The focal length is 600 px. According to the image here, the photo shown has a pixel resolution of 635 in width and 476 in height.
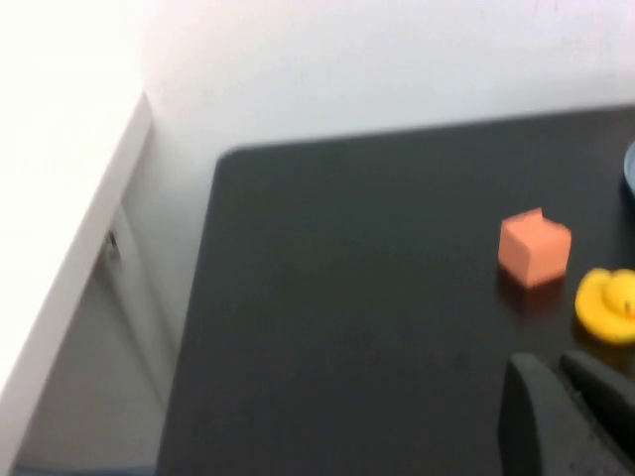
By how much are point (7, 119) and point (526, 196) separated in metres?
0.572

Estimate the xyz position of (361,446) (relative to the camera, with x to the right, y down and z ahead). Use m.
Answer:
(0.027, 0.132, 0.395)

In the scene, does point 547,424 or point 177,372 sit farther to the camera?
point 177,372

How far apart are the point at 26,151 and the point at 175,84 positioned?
0.171 metres

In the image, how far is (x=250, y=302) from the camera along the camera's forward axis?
0.509m

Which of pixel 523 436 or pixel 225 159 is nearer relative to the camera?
pixel 523 436

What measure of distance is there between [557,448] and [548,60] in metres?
0.669

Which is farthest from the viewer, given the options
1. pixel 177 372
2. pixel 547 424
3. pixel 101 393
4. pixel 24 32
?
pixel 101 393

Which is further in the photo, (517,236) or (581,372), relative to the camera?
(517,236)

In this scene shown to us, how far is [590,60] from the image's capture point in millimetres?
672

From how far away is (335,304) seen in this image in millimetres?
497

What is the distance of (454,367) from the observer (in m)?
0.437

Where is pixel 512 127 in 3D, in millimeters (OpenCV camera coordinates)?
(218, -132, 689)

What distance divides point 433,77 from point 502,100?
0.088m

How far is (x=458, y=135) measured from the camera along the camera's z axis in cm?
68.7

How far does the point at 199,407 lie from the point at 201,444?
0.031 m

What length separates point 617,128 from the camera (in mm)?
665

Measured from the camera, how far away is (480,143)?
0.669 meters

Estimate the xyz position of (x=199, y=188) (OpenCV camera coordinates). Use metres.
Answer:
(-0.150, -0.068, 0.753)

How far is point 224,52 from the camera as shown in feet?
2.140

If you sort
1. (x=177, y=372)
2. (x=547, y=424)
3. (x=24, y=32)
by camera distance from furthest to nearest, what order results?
1. (x=24, y=32)
2. (x=177, y=372)
3. (x=547, y=424)

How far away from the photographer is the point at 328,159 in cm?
67.8

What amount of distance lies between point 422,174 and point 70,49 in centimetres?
39.6
